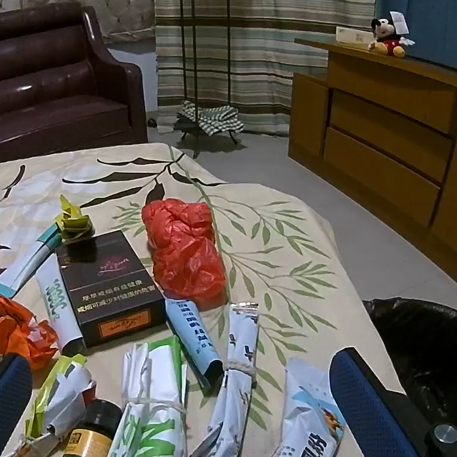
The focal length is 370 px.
[request] Determine the physical width of the red plastic bag. I need it in centimetres.
[reply] 4.4 centimeters
[request] Tell me if the dark box is wider than 10 centimeters.
[reply] No
[request] Tell me: the orange wrapper at (5, 326) or the red plastic bag, which is nearer the camera?
[reply] The orange wrapper
[request] How far into the scene is the dark box, counting from the camera in centimetres?
[reply] 22.3 centimeters
